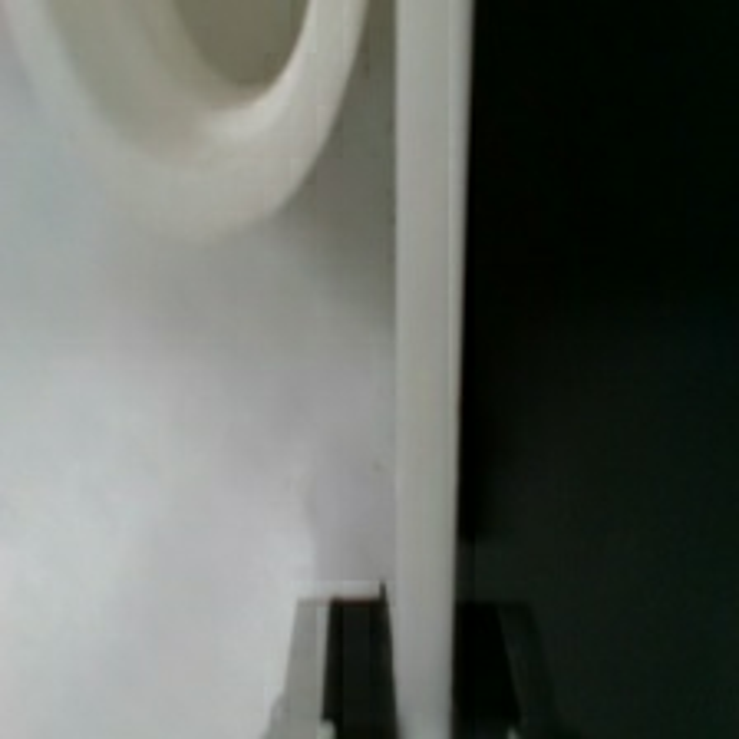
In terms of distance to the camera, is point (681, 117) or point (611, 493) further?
point (611, 493)

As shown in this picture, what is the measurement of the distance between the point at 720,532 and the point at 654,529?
0.038 feet

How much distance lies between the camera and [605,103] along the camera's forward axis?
77 millimetres

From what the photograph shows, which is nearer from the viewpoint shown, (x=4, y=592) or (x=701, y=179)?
(x=701, y=179)

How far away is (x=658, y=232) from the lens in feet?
0.267

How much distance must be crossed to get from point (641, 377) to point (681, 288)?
0.033 ft

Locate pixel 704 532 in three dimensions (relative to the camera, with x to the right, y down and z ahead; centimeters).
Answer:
(5.9, 1.7, 9.3)

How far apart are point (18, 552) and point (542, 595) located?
10.6 centimetres

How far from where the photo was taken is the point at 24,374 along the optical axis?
0.311 ft

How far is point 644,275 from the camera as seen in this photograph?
83mm

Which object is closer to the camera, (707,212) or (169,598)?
(707,212)

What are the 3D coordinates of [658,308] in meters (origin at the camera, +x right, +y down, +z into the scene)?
(0.046, -0.005, 0.084)

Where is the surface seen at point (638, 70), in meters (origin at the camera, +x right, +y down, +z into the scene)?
(0.038, -0.024, 0.076)

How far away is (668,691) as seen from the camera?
102 mm

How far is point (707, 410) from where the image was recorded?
8.8cm

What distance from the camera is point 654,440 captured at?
9.0 cm

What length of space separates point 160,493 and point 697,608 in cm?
10.5

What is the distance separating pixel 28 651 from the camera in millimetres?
110

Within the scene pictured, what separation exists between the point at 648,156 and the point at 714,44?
0.012 metres

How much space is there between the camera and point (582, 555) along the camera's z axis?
0.107 metres
